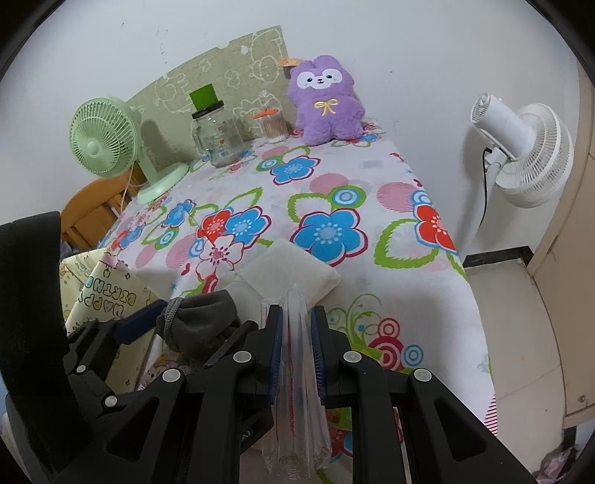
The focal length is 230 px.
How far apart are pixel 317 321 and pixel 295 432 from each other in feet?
0.20

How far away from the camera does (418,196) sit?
242 mm

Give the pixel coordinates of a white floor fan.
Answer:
(521,149)

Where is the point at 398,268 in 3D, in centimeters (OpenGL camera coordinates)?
(9.0, -1.2, -18.7)

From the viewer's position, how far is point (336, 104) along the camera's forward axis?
354mm

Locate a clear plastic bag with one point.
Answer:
(298,391)

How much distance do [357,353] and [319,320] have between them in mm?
29

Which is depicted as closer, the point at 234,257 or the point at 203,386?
the point at 203,386

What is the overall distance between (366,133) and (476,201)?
53.4 centimetres

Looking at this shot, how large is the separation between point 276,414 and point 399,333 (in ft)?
0.34

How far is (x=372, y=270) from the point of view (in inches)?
7.63

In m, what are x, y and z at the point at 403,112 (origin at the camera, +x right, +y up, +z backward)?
(0.273, 0.358, -0.450)

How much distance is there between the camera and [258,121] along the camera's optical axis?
442 millimetres

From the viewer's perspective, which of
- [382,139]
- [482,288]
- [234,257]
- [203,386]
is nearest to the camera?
[203,386]

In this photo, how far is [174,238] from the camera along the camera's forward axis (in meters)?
0.32

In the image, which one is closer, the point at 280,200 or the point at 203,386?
the point at 203,386

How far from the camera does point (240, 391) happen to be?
0.07 meters

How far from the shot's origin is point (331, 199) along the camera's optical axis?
27.5 cm

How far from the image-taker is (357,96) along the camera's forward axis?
43.9 centimetres
